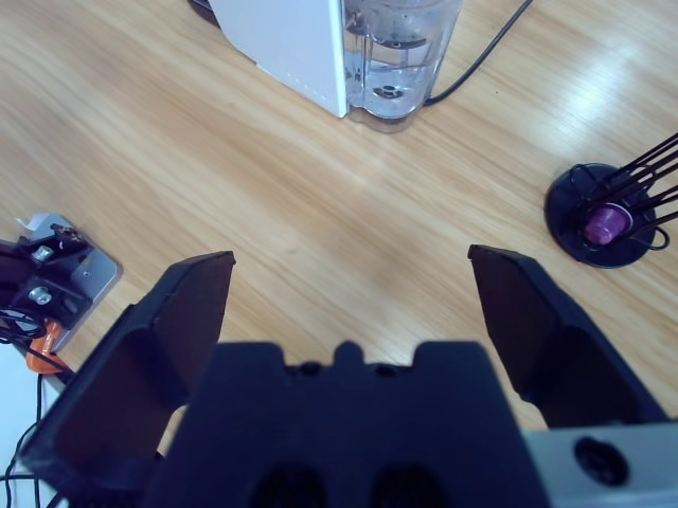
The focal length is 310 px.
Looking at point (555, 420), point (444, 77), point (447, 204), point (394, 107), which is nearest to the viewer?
point (555, 420)

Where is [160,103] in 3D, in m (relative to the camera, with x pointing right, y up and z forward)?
(-0.218, 0.193, 0.364)

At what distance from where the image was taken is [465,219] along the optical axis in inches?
12.89

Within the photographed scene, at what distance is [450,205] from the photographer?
330 millimetres

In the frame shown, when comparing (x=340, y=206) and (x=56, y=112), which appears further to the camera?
(x=56, y=112)

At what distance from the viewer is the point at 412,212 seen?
331mm

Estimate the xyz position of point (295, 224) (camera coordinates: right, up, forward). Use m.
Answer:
(-0.056, 0.047, 0.332)

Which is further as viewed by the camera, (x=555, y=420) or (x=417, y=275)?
(x=417, y=275)

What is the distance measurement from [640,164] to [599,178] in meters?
0.045

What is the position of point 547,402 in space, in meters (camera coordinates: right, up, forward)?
(0.053, -0.035, 0.083)

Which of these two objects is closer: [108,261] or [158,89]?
[108,261]

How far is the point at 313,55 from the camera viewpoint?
0.283 meters

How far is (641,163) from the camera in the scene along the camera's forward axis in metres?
0.275

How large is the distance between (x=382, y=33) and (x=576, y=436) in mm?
271

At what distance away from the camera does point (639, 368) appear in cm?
29.4

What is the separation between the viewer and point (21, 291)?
278mm

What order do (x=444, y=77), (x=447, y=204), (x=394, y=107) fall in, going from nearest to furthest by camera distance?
(x=394, y=107) < (x=447, y=204) < (x=444, y=77)

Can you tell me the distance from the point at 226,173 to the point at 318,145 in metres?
0.106

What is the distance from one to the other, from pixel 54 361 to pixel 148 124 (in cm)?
26.6

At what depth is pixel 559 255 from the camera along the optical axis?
1.041 feet

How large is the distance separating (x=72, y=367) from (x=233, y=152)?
27.6cm

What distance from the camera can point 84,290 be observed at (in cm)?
31.7

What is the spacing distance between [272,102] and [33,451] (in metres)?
0.383
